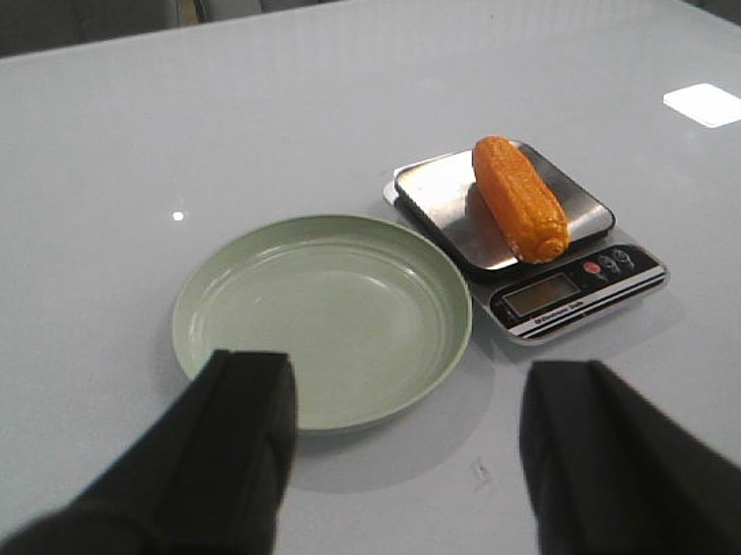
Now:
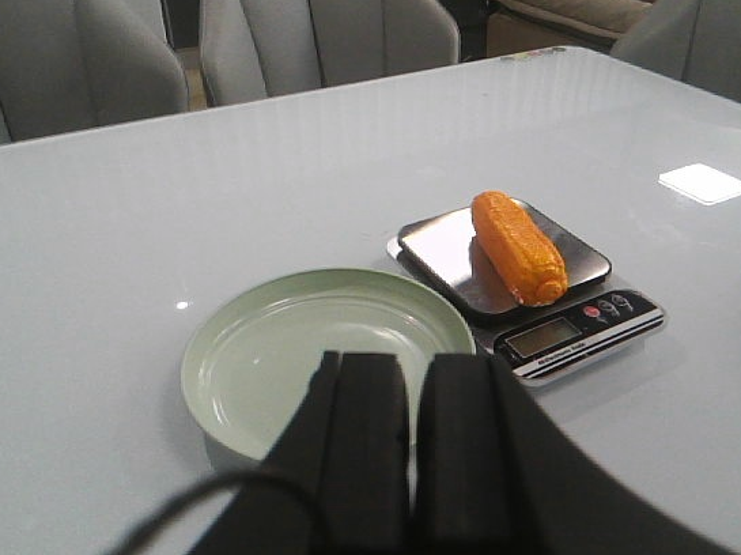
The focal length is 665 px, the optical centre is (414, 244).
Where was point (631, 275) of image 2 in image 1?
[633, 224]
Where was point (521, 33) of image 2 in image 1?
out of view
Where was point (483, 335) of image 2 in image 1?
[480, 291]
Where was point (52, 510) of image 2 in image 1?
[44, 464]
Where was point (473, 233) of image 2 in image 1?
[474, 180]
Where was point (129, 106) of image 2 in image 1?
[115, 19]
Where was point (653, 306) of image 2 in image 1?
[655, 263]
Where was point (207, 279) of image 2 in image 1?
[198, 220]
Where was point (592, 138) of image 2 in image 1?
[602, 69]
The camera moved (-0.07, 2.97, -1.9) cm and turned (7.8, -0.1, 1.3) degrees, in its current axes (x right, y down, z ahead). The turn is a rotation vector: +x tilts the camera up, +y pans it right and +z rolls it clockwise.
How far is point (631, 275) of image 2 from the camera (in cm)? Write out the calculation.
Match in image 1: (633, 224)
Lens distortion: small
Corrected for the turn = (633, 224) rotated by (-7.8, 0.1, -1.3) degrees = (636, 310)
Parallax in y = 310 - 275 = 35 px
Pixels from centre = 310 - 244 = 66 px
Depth = (focal length * move down - pixels from centre * move ahead) / parallax = (665 * 2.97 - 66 * (-1.9)) / 35 = (1975.05 - (-125.4)) / 35 = 2100.45 / 35 = 60.0 cm
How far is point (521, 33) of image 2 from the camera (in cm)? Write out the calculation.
Match in image 1: out of view, so can't triangulate
Estimated depth: about 193.9 cm
